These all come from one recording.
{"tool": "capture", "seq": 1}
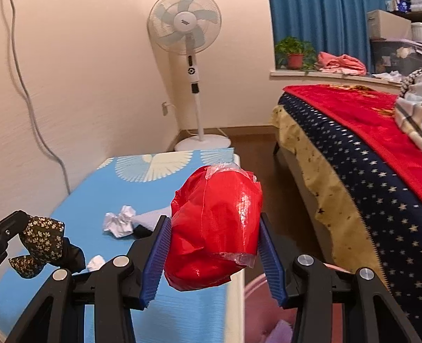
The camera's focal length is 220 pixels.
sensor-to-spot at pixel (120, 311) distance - 5.2 centimetres.
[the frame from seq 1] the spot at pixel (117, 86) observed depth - 79.4 centimetres.
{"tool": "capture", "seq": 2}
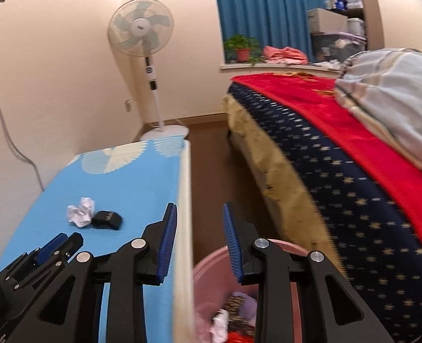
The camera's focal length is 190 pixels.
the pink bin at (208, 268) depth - 29.7 centimetres.
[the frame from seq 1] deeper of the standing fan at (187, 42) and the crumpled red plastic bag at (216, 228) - The standing fan.
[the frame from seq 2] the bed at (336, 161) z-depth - 24.7 centimetres.
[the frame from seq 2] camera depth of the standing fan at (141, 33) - 87.7 centimetres.
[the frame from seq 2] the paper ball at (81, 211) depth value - 31.4 centimetres.
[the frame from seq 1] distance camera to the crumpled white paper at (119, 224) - 38.5 centimetres.
